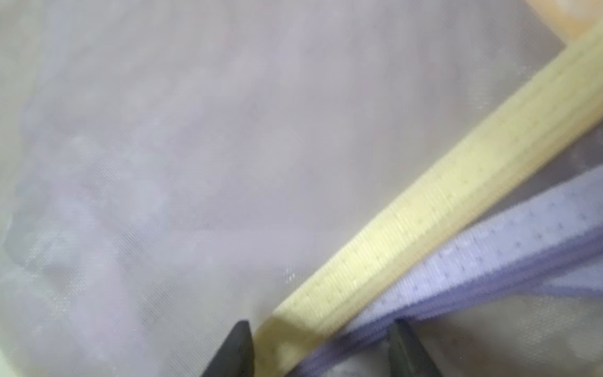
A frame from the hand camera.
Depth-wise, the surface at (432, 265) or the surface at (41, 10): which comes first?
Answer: surface at (432, 265)
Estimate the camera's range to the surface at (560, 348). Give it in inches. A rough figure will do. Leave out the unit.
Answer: 4
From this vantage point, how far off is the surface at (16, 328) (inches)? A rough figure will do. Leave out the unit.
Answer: 6
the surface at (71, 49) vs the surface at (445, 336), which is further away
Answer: surface at (71, 49)
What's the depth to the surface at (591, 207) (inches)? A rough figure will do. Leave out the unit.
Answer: 3
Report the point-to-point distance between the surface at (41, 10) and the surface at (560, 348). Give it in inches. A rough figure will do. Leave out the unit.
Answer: 10
